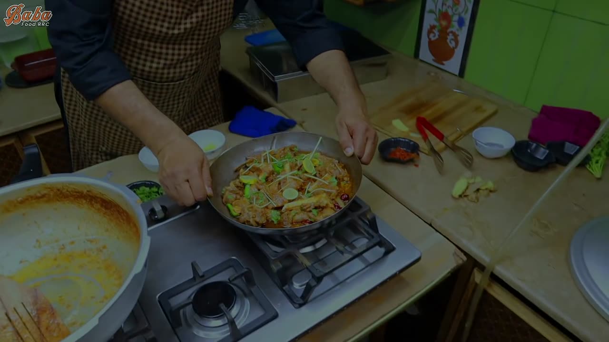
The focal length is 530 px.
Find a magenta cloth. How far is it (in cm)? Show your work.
Pixel: (563, 125)
Opposite edges: (531, 127), (600, 125)
Span in pixels = sqrt((600 - 531)^2 + (127 - 125)^2) = 69 px
Real span: about 17.1 cm
Depth = focal length * real span / span in pixels = 530 * 17.1 / 69 = 131.3 cm
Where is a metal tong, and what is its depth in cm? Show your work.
Pixel: (441, 137)
Opposite edges: (417, 123), (469, 168)
Span in pixels = sqrt((469 - 417)^2 + (168 - 123)^2) = 69 px
Real span: about 16.8 cm
Depth = focal length * real span / span in pixels = 530 * 16.8 / 69 = 129.0 cm
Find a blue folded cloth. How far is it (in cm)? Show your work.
Pixel: (259, 123)
Opposite edges: (230, 122), (295, 123)
Span in pixels = sqrt((295 - 230)^2 + (123 - 122)^2) = 65 px
Real span: about 16.7 cm
Depth = focal length * real span / span in pixels = 530 * 16.7 / 65 = 136.2 cm
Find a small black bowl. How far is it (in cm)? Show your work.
Pixel: (396, 144)
Opposite edges: (378, 149), (418, 147)
Span in pixels = sqrt((418 - 378)^2 + (149 - 147)^2) = 40 px
Real span: about 9.9 cm
Depth = focal length * real span / span in pixels = 530 * 9.9 / 40 = 131.2 cm
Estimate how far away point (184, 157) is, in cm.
96.1
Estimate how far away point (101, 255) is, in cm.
91.3
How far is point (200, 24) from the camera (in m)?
1.242
